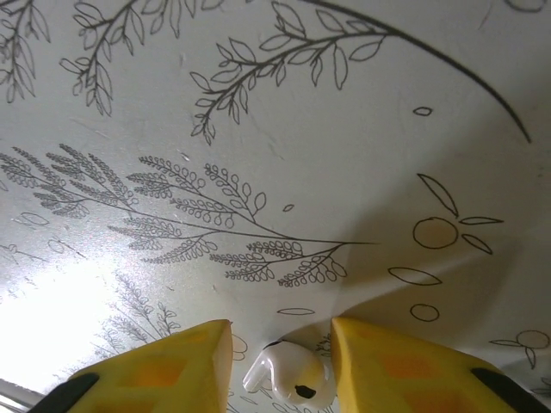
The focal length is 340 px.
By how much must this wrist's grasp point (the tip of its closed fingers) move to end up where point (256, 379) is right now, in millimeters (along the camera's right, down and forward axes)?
(-8, 21, 16)

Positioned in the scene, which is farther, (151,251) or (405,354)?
(151,251)

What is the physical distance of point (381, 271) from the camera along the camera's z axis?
0.078 metres

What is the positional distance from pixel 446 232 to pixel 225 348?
59 mm

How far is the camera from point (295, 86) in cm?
6.4

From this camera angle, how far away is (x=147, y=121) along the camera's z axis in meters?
0.078

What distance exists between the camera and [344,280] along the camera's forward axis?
0.083 m

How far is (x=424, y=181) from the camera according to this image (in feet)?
0.213

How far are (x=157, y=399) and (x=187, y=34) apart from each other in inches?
2.66

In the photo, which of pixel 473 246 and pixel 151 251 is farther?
pixel 151 251

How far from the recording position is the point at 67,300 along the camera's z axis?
13.0 cm

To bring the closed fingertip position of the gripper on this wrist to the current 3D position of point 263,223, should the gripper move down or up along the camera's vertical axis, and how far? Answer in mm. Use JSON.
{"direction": "up", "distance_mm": 31}

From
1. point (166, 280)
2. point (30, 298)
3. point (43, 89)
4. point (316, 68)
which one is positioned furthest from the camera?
point (30, 298)

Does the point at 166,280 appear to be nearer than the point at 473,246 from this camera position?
No

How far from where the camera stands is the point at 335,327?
0.087 m

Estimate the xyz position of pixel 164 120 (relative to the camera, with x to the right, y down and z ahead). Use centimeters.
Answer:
(-2.6, -2.0, 7.6)

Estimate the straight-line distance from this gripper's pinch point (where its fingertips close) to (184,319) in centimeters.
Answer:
3.7

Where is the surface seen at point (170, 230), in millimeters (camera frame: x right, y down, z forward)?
(-30, 7, 93)

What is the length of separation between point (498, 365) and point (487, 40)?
2.91 inches

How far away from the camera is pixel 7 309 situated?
0.151 metres

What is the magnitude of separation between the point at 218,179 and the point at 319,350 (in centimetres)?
5.9

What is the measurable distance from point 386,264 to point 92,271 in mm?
97

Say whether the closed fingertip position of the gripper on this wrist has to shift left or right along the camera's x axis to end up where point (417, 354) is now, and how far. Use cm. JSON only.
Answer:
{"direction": "right", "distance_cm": 2.8}

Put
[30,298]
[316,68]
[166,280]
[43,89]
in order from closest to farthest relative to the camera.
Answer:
1. [316,68]
2. [43,89]
3. [166,280]
4. [30,298]

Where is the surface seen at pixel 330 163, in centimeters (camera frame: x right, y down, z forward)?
(1.1, -0.9, 6.9)

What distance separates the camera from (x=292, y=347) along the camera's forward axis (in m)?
0.099

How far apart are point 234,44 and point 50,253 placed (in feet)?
0.335
